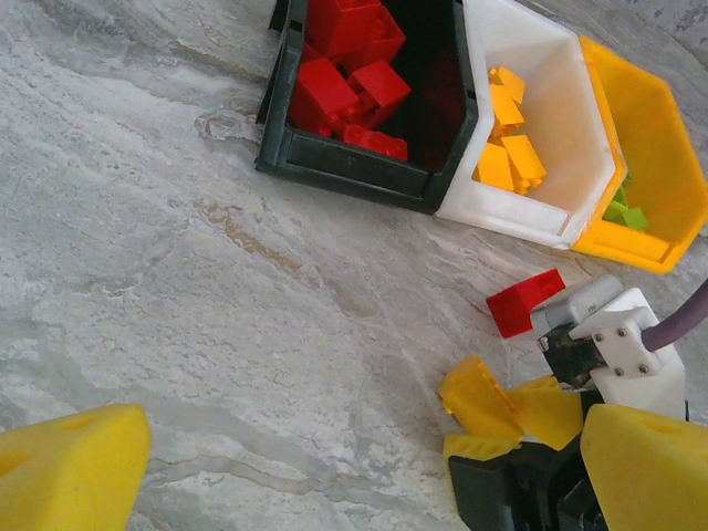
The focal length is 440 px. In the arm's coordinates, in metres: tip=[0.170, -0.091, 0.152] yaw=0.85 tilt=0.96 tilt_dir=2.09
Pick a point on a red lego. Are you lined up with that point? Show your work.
Red lego: pixel (355, 132)
Going straight down, the gripper lands at: (241, 451)
Offset right in the image ≈ 0.047 m
Offset up in the image ≈ 0.197 m
Image right, in the arm's axes = (cos(yaw), sin(yaw)) = (cos(0.85), sin(0.85)) = (0.660, 0.751)
Image up, in the arm's axes = (-sin(yaw), cos(yaw)) = (-0.751, 0.660)
Move = offset right × image right + offset up × image up = 0.047 × (0.660, 0.751) + 0.197 × (-0.751, 0.660) = (-0.117, 0.165) m
Target = tip + move = (0.170, -0.091) + (-0.117, 0.165) = (0.053, 0.074) m
Length of the move = √((-0.117)² + 0.165²) = 0.202 m
Lined up (within 0.02 m)? 0.202 ≥ 0.02, so no
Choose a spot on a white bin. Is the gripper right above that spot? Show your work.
White bin: pixel (510, 35)
Going straight down, the gripper lands at: (241, 451)
Offset right in the image ≈ 0.168 m
Offset up in the image ≈ 0.315 m
Image right, in the arm's axes = (cos(yaw), sin(yaw)) = (cos(0.85), sin(0.85)) = (0.660, 0.751)
Image up, in the arm's axes = (-sin(yaw), cos(yaw)) = (-0.751, 0.660)
Move = offset right × image right + offset up × image up = 0.168 × (0.660, 0.751) + 0.315 × (-0.751, 0.660) = (-0.126, 0.334) m
Target = tip + move = (0.170, -0.091) + (-0.126, 0.334) = (0.044, 0.243) m
Length of the move = √((-0.126)² + 0.334²) = 0.357 m
Lined up (within 0.02 m)? 0.357 ≥ 0.02, so no
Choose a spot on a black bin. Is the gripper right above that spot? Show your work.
Black bin: pixel (431, 61)
Going straight down, the gripper lands at: (241, 451)
Offset right in the image ≈ 0.092 m
Offset up in the image ≈ 0.257 m
Image right, in the arm's axes = (cos(yaw), sin(yaw)) = (cos(0.85), sin(0.85)) = (0.660, 0.751)
Image up, in the arm's axes = (-sin(yaw), cos(yaw)) = (-0.751, 0.660)
Move = offset right × image right + offset up × image up = 0.092 × (0.660, 0.751) + 0.257 × (-0.751, 0.660) = (-0.132, 0.239) m
Target = tip + move = (0.170, -0.091) + (-0.132, 0.239) = (0.038, 0.148) m
Length of the move = √((-0.132)² + 0.239²) = 0.273 m
Lined up (within 0.02 m)? 0.273 ≥ 0.02, so no
